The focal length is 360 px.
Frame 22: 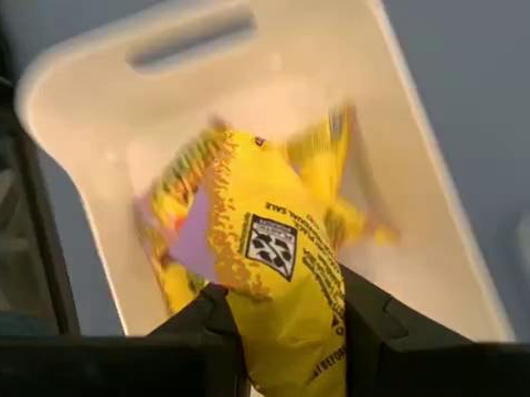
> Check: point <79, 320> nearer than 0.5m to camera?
Yes
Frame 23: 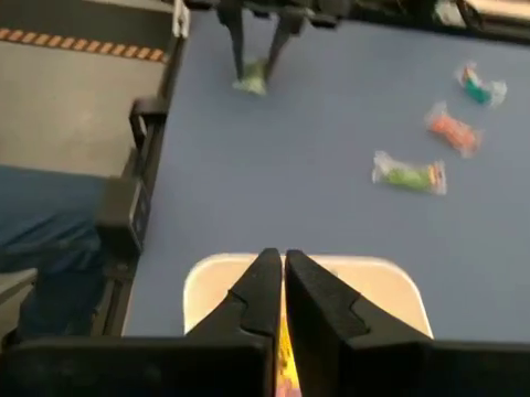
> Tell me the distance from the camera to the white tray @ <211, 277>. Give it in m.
0.209m
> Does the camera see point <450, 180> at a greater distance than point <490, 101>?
No
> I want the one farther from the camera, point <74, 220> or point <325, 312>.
Point <74, 220>
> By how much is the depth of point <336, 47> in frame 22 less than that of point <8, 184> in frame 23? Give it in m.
0.370m
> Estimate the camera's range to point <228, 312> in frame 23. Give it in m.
0.066m
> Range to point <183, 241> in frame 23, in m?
0.298m
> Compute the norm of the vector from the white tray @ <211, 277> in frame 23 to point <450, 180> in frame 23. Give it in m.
0.305m
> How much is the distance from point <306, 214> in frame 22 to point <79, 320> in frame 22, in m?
0.181m
